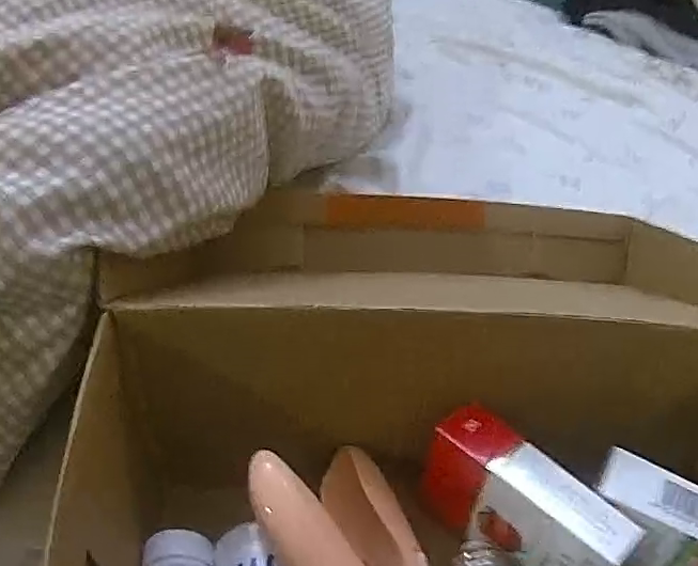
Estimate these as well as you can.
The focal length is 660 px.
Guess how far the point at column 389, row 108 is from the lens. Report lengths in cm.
56.5 cm

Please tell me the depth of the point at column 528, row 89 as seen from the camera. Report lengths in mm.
689 mm

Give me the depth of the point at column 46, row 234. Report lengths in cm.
21.8 cm

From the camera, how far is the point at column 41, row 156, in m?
0.225 m

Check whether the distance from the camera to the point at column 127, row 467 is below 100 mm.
No

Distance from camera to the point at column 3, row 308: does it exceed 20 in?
No

